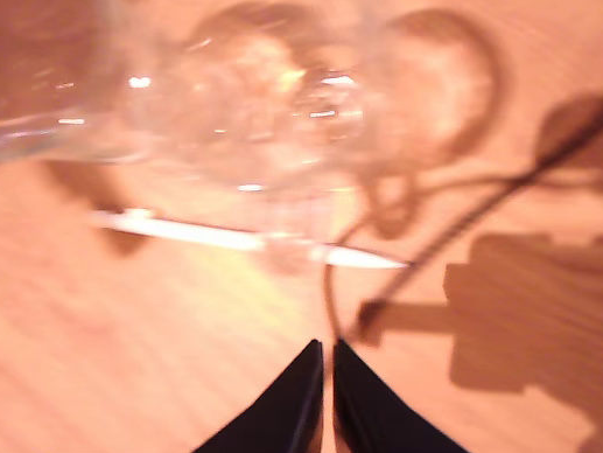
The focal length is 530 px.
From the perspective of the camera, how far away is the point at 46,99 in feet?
0.878

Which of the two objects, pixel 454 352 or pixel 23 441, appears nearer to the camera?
pixel 454 352

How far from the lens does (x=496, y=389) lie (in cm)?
22.2

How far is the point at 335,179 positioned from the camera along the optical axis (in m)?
0.237

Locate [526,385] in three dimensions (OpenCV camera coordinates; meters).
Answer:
(0.095, 0.067, 0.220)

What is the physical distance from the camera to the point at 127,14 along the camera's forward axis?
0.847 feet

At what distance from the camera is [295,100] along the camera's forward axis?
241mm

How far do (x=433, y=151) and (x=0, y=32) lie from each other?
221mm

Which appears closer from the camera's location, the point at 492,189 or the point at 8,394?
the point at 492,189

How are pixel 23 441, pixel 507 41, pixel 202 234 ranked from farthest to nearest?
pixel 23 441 > pixel 202 234 > pixel 507 41

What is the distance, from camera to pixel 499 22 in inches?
8.73

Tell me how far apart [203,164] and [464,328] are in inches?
5.49

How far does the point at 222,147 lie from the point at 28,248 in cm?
11.3

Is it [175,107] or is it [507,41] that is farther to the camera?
[175,107]

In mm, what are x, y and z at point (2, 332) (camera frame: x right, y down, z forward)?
(-152, 54, 275)

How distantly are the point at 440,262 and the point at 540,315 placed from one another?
4.6cm

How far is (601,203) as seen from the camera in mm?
213

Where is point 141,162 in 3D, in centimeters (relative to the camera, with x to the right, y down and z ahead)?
(-7.6, -3.0, 25.7)

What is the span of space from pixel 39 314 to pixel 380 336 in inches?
6.72

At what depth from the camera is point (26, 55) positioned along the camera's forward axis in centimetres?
27.0

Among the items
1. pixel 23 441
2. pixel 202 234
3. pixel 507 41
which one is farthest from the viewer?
pixel 23 441

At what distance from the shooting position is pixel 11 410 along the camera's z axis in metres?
0.275

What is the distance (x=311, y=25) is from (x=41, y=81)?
136mm
